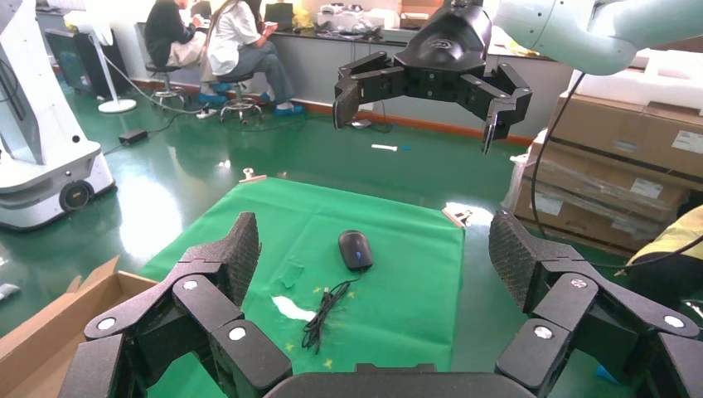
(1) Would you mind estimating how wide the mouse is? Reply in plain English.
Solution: I'd put it at 5.8 cm.
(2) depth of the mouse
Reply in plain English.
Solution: It's about 71.7 cm away.
